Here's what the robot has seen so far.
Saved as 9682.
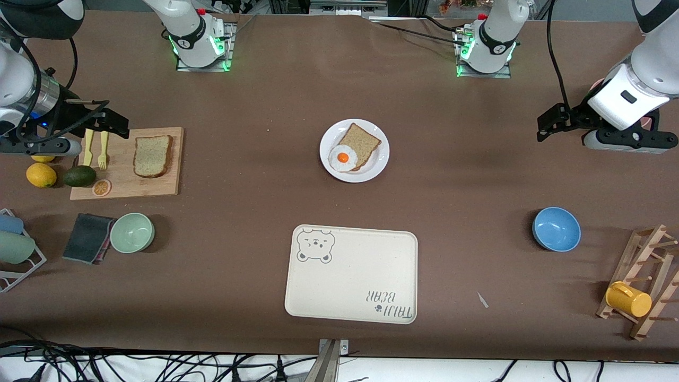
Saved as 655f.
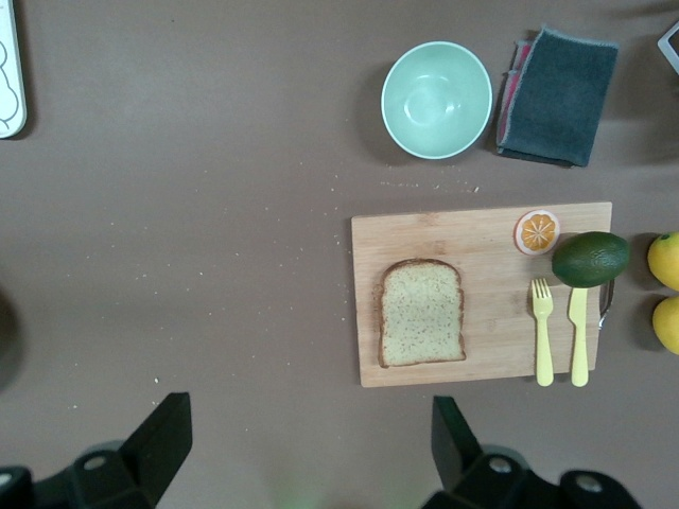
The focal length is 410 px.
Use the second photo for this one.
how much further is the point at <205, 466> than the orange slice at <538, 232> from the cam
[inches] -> 3.9
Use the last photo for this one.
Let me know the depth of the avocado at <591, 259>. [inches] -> 18.4
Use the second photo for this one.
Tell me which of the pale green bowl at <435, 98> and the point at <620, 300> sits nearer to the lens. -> pale green bowl at <435, 98>
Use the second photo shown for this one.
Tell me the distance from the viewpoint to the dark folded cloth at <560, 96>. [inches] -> 18.8
